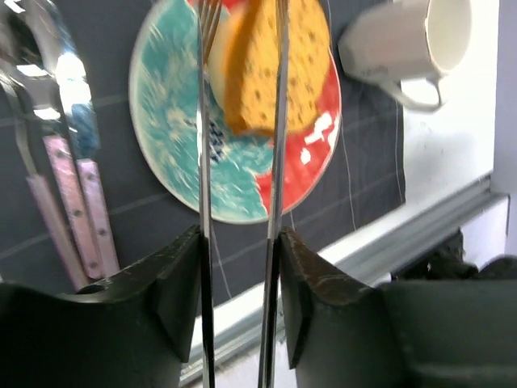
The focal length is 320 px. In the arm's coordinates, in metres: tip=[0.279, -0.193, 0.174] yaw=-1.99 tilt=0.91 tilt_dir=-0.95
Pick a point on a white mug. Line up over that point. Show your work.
White mug: pixel (399, 40)
Going straight down, the gripper lands at: (151, 196)
Gap right in the picture ≈ 0.206 m
Gap up in the picture ≈ 0.140 m
Picture right, in the arm's axes = (cos(yaw), sin(yaw)) = (cos(-1.99), sin(-1.99)) = (-0.407, -0.913)
Picture up, in the arm's axes = (-sin(yaw), cos(yaw)) = (0.913, -0.407)
Move = gap right × picture right + gap up × picture up = 0.206 × (-0.407, -0.913) + 0.140 × (0.913, -0.407) = (0.044, -0.245) m
New position = tip + move = (0.279, -0.193) + (0.044, -0.245) = (0.323, -0.438) m
Distance to move = √(0.044² + (-0.245)²) = 0.249 m
Lined up already (within 0.02 m)? 0.249 ≥ 0.02, so no
